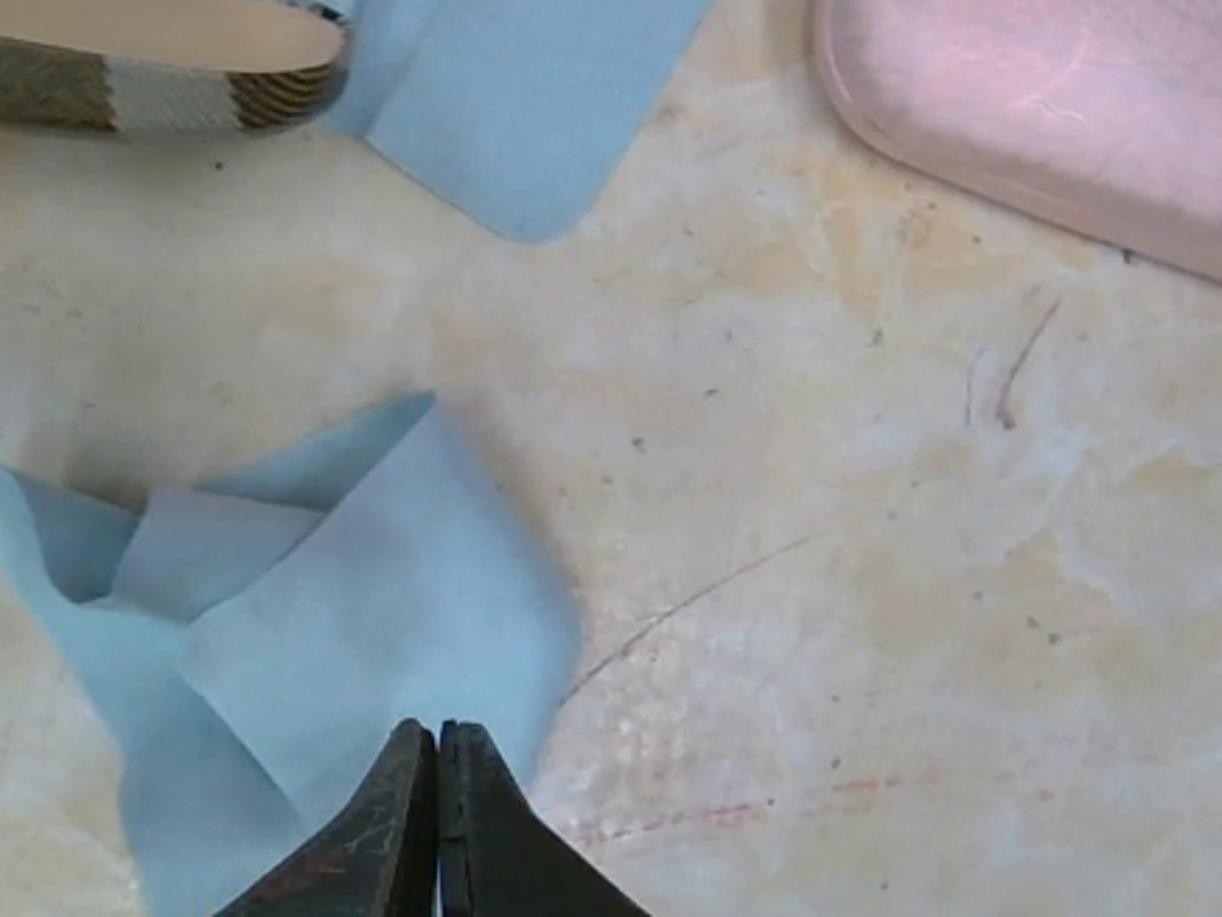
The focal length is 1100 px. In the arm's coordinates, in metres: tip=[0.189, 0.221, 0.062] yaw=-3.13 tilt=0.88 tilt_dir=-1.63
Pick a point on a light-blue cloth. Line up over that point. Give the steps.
Light-blue cloth: pixel (351, 584)
Spot straight below the gripper: (429, 711)
Offset right in the picture: about -0.014 m
Offset up in the picture: about 0.021 m
Picture right, in the arm's axes = (cos(yaw), sin(yaw)) = (cos(-3.13), sin(-3.13)) = (-1.000, -0.012)
Picture up, in the arm's axes = (-sin(yaw), cos(yaw)) = (0.012, -1.000)
Move = offset right * picture right + offset up * picture up = -0.014 * (-1.000, -0.012) + 0.021 * (0.012, -1.000) = (0.014, -0.021) m
Goal = tip + move = (0.189, 0.221) + (0.014, -0.021) = (0.203, 0.200) m
Length of the move = sqrt(0.014^2 + (-0.021)^2) = 0.025 m
Lined up to begin with (within 0.02 m)? 0.025 >= 0.02, so no
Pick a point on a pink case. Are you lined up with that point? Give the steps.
Pink case: pixel (1136, 77)
Spot straight below the gripper: (429, 711)
Offset right in the picture: about 0.111 m
Offset up in the picture: about 0.105 m
Picture right, in the arm's axes = (cos(yaw), sin(yaw)) = (cos(-3.13), sin(-3.13)) = (-1.000, -0.012)
Picture up, in the arm's axes = (-sin(yaw), cos(yaw)) = (0.012, -1.000)
Move = offset right * picture right + offset up * picture up = 0.111 * (-1.000, -0.012) + 0.105 * (0.012, -1.000) = (-0.110, -0.106) m
Goal = tip + move = (0.189, 0.221) + (-0.110, -0.106) = (0.079, 0.115) m
Length of the move = sqrt((-0.110)^2 + (-0.106)^2) = 0.153 m
Lined up (within 0.02 m)? 0.153 >= 0.02, so no
